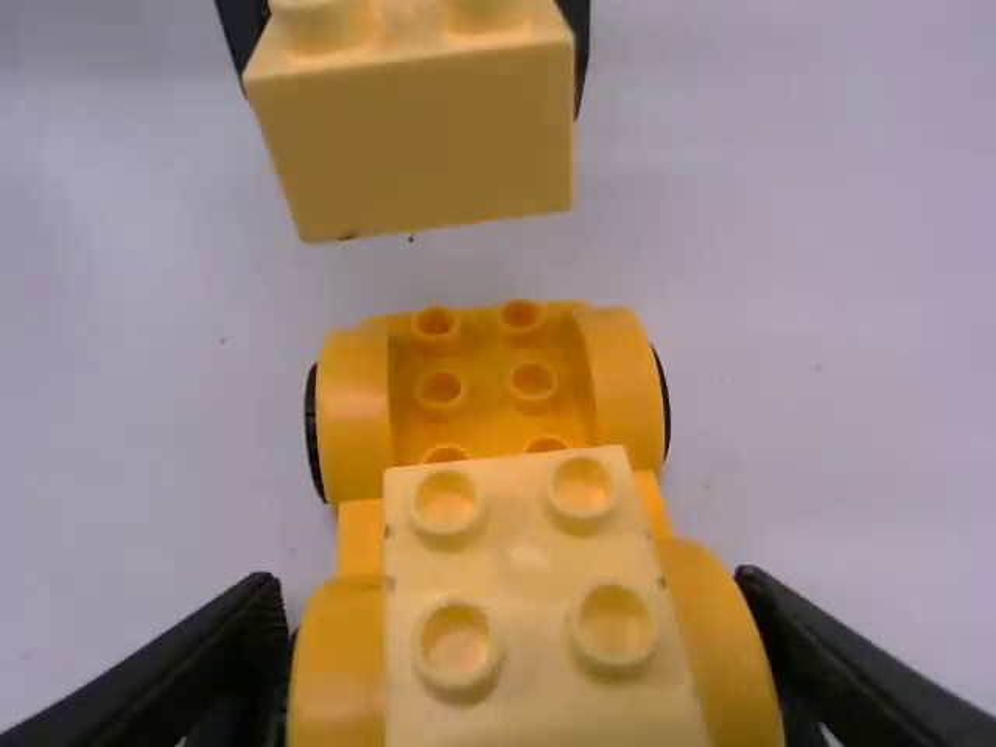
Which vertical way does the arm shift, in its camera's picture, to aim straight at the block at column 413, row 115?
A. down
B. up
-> B
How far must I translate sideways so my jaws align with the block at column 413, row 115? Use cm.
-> left 0.9 centimetres
